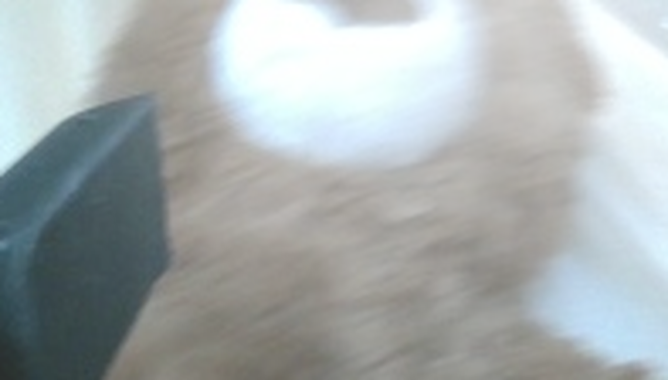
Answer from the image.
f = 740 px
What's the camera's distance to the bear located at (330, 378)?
14.1 centimeters

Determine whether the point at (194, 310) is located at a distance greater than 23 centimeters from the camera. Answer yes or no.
No

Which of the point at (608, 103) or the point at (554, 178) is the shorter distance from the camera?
The point at (554, 178)

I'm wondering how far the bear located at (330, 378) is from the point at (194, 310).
2.9 centimeters

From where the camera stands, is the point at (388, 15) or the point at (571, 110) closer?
The point at (388, 15)

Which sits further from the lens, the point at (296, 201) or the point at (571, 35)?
The point at (571, 35)

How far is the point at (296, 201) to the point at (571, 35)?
11.1 centimeters

